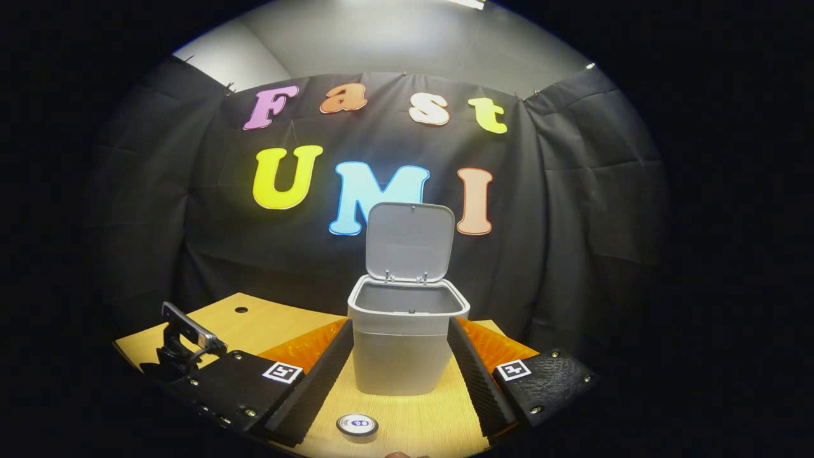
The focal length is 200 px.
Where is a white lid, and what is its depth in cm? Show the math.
Pixel: (411, 228)
Edges: (366, 240), (452, 244)
Apparent size = sqrt((452 - 366)^2 + (244 - 240)^2) = 86 px
Physical size: about 19.0 cm
Distance = focal length * physical size / apparent size = 200 * 19.0 / 86 = 44.2 cm
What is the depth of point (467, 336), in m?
0.11
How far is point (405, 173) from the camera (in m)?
0.71
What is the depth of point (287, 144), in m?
0.65
